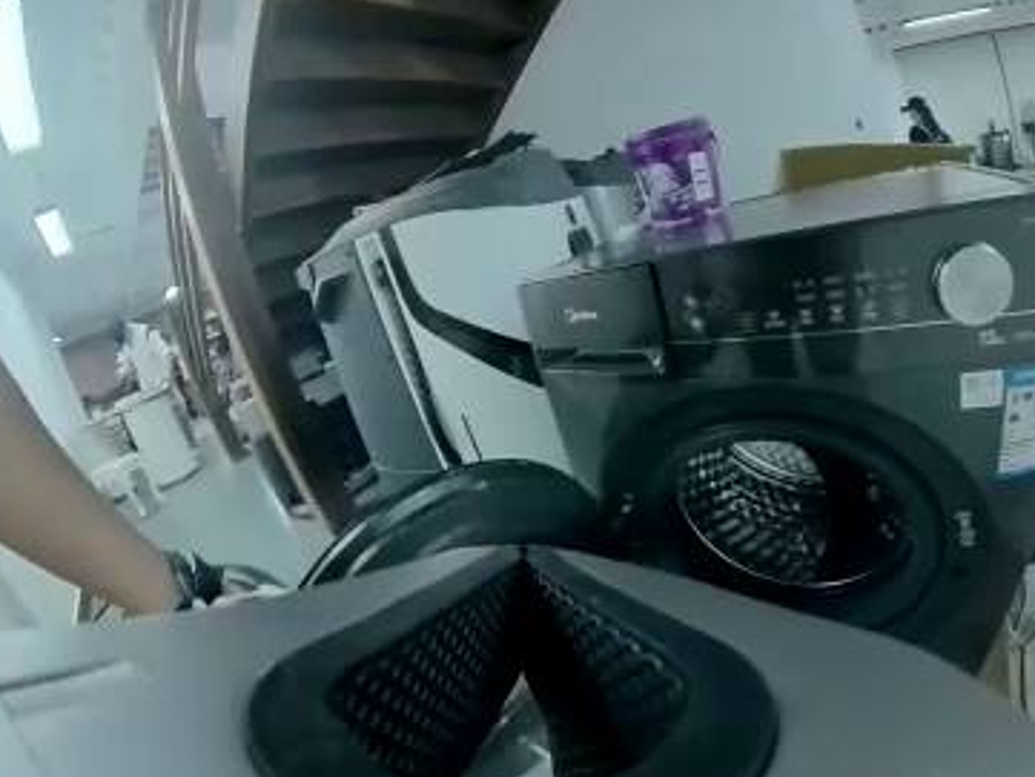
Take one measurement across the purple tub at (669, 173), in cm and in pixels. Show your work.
True size: about 14.7 cm
Opposite edges: (638, 187), (718, 164)
Size in the image = sqrt((718 - 638)^2 + (187 - 164)^2) = 83 px
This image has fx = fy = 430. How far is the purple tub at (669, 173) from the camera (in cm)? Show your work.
Depth = focal length * true size / size in the image = 430 * 14.7 / 83 = 76.2 cm
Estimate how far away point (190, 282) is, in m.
1.974
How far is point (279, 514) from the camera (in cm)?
206.0
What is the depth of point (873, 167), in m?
0.931
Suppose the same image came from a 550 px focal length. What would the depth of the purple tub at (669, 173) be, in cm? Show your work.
Depth = focal length * true size / size in the image = 550 * 14.7 / 83 = 97.4 cm
